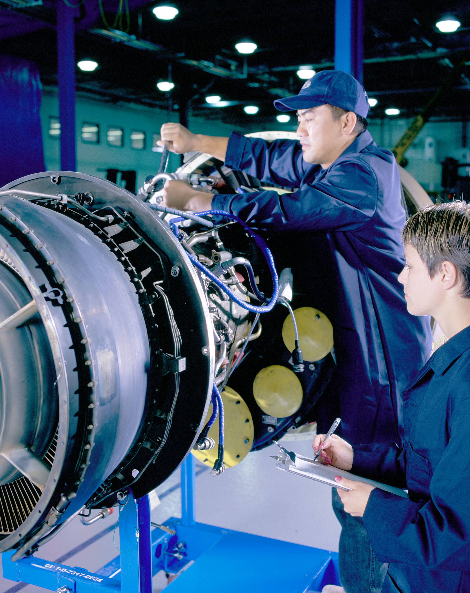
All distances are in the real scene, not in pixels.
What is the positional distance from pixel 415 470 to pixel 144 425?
0.51m

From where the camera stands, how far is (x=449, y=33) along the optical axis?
7.36 metres

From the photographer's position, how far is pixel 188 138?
5.94ft

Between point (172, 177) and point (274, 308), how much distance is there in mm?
464

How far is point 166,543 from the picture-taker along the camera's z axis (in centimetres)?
219

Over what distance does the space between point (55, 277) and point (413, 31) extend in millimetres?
7384

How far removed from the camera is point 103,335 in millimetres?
902

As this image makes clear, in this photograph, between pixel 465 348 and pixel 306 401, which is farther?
pixel 306 401

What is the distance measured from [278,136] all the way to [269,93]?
955 cm

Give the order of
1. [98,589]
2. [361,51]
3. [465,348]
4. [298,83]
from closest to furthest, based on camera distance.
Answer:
1. [465,348]
2. [98,589]
3. [361,51]
4. [298,83]

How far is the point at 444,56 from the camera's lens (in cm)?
796

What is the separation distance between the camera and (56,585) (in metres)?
1.47

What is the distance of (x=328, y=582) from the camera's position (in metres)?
2.02

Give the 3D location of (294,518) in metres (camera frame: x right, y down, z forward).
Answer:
(0.27, 0.99, 2.57)

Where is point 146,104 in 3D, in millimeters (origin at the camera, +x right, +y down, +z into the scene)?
(-1987, -4320, 12841)

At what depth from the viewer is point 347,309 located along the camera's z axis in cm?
157

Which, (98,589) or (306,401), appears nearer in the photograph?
(98,589)

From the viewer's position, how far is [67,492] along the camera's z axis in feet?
2.86

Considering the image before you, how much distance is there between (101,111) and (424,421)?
41.1ft

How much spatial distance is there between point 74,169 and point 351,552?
4.23 meters

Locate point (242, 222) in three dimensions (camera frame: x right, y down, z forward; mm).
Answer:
(19, -190, 1474)

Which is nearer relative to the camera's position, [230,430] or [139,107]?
[230,430]

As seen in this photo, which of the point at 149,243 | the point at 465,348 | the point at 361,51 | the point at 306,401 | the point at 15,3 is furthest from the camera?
the point at 15,3
